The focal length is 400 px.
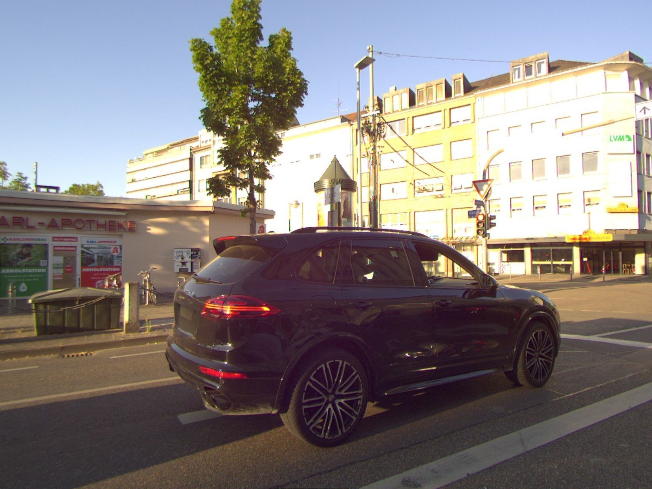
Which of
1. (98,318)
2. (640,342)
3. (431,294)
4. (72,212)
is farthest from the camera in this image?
(72,212)

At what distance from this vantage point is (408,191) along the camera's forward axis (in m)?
41.5

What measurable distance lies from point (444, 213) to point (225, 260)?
126 feet

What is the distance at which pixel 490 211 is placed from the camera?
3745 cm

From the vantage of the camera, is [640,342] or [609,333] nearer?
[640,342]

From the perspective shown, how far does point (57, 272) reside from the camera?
1588cm

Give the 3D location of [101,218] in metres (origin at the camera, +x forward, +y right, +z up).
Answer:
(16.74, -9.53, 1.08)

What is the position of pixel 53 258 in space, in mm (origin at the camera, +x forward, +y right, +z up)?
(15847, -10998, -530)

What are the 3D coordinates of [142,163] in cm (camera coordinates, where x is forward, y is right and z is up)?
(6620, -3073, 1296)

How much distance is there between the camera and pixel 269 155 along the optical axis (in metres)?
11.2

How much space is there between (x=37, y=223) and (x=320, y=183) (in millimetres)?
11295

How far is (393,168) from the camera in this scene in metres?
42.4

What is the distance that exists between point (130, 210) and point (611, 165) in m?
35.2

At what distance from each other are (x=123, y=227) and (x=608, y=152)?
3563cm

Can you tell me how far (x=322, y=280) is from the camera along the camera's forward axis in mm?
3234

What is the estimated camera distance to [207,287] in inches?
121

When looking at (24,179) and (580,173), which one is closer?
(580,173)

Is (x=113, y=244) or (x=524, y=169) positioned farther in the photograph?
(x=524, y=169)

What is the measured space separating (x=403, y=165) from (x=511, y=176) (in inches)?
440

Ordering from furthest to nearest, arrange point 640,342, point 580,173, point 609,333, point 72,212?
1. point 580,173
2. point 72,212
3. point 609,333
4. point 640,342

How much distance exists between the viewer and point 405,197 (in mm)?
41680

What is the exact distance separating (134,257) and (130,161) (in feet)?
192

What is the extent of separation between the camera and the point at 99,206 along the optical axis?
16.6m
